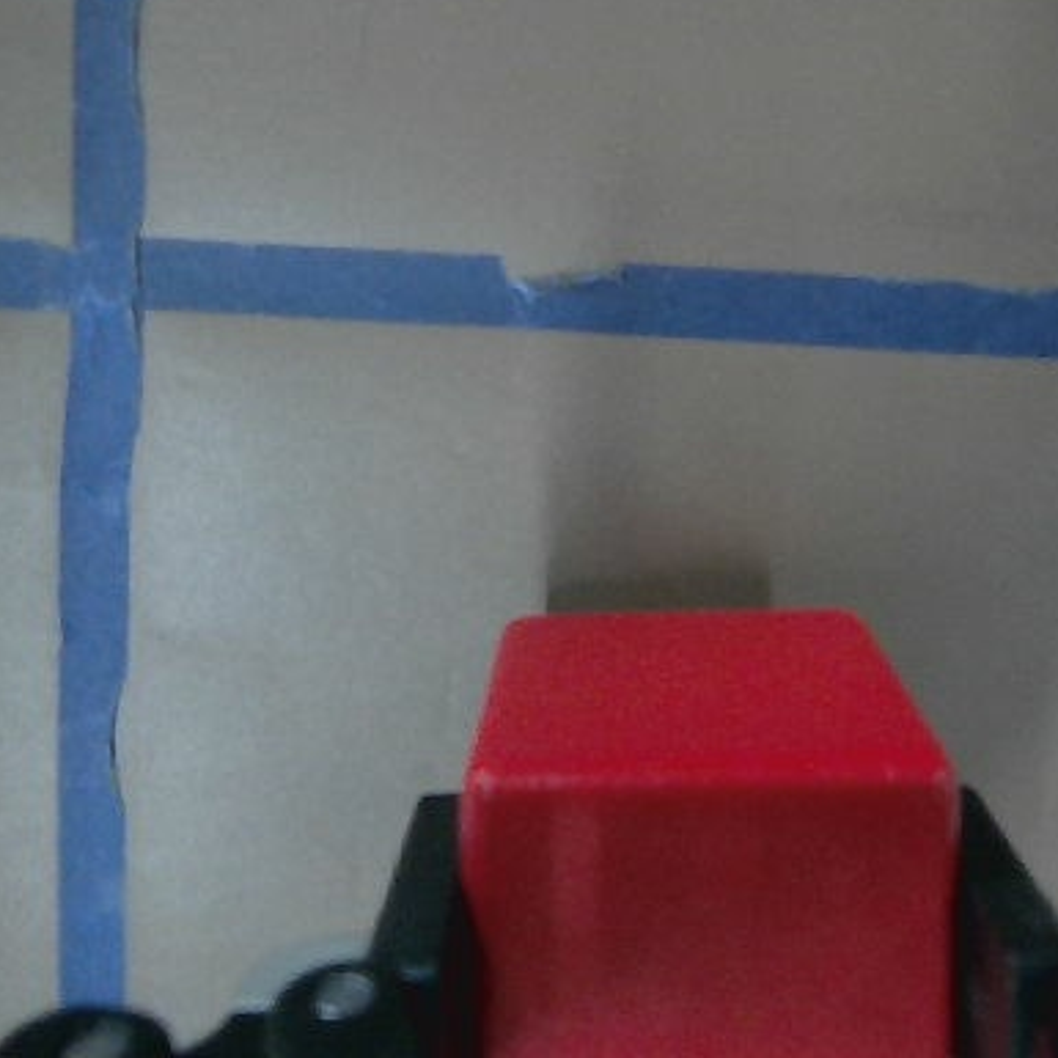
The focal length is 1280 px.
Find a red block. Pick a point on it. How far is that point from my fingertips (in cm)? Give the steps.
Where the fingertips would meet: at (693, 858), depth ≈ 16.0 cm
Red block: at (713, 803), depth ≈ 12.5 cm
Ahead = object depth - fingertip depth = 12.5 - 16.0 = -3.5 cm
Right of the fingertips ≈ -0.1 cm
Down from the fingertips ≈ -1.8 cm
Distance = √(ahead² + right² + down²) = √((-3.5)² + (-0.1)² + (-1.8)²) = 3.9 cm
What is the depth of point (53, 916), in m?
0.191
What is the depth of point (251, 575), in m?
0.183
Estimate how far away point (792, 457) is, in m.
0.180
